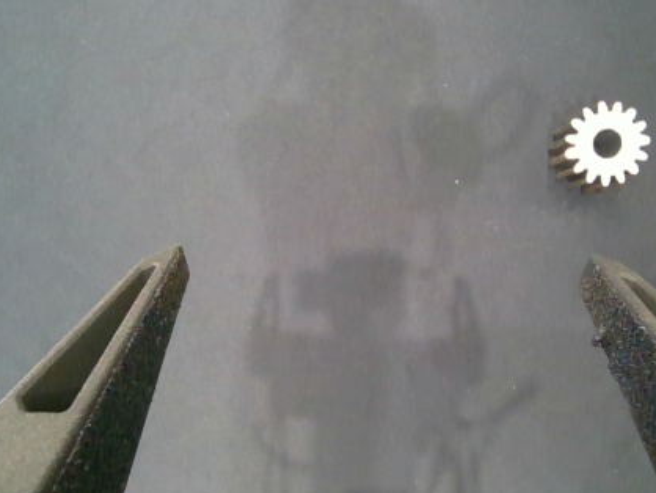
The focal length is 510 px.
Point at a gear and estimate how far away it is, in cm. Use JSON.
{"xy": [598, 143], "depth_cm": 26.8}
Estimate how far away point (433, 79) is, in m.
0.280
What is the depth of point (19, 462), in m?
0.067
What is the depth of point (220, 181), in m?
0.289
